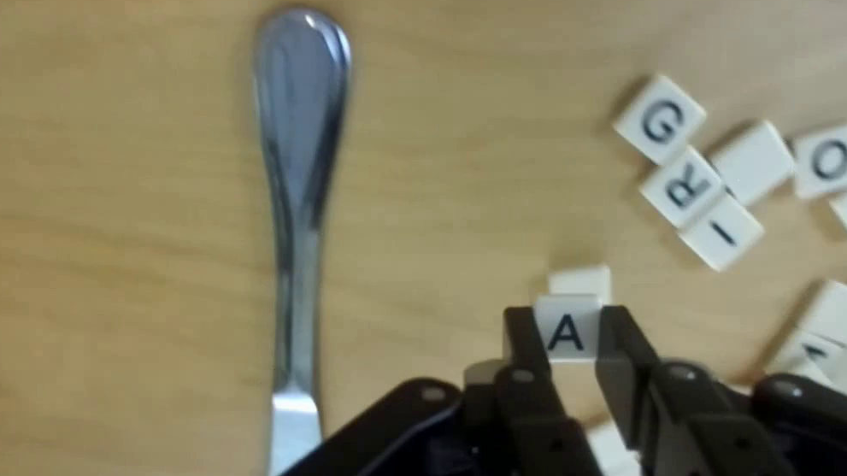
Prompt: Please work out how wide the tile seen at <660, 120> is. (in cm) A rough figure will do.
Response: 2 centimeters.

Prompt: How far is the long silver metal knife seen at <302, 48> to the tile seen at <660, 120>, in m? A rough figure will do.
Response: 0.10 meters.

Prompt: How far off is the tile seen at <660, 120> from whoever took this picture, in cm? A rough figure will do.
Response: 17 centimeters.

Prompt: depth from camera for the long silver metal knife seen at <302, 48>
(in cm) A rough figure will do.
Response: 16 centimeters.

